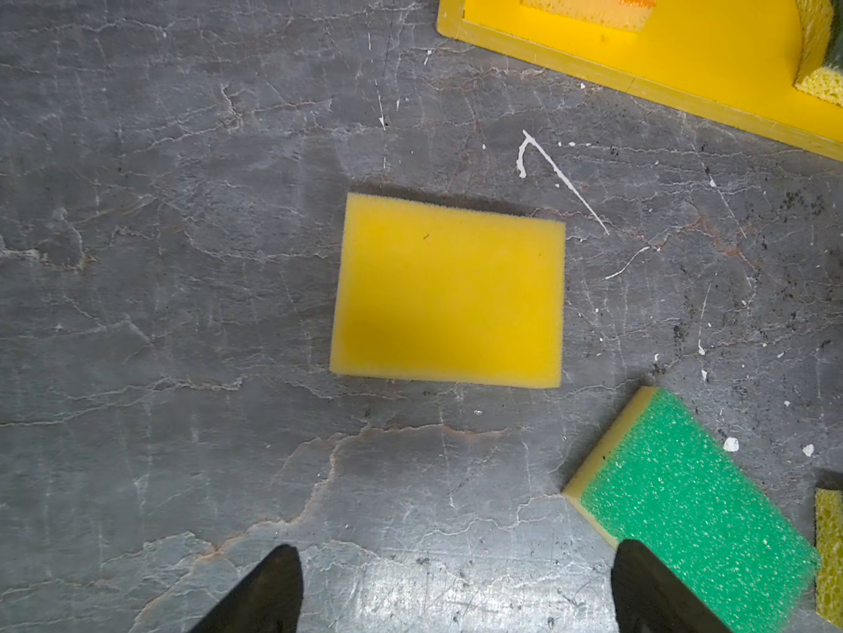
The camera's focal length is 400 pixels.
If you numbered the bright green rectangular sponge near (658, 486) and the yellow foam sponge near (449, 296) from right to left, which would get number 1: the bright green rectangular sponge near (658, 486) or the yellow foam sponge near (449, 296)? the bright green rectangular sponge
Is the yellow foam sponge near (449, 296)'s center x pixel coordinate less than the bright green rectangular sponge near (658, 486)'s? yes
